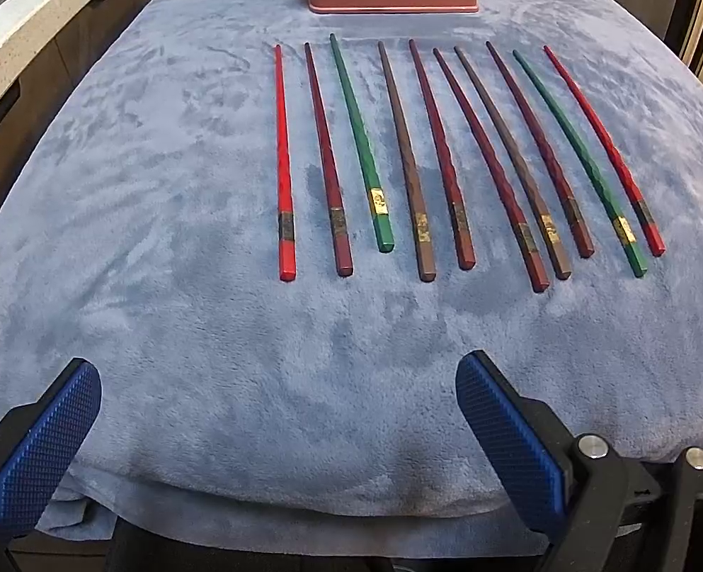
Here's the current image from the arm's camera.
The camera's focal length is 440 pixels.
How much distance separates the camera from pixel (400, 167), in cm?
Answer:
25.4 centimeters
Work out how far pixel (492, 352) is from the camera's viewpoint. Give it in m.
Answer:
0.192 meters
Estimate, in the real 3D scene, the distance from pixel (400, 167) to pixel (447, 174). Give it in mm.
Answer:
29 millimeters
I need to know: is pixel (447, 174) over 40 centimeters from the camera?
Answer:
no
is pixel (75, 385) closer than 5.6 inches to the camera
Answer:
yes
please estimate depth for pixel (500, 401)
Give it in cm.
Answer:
9.6 centimeters
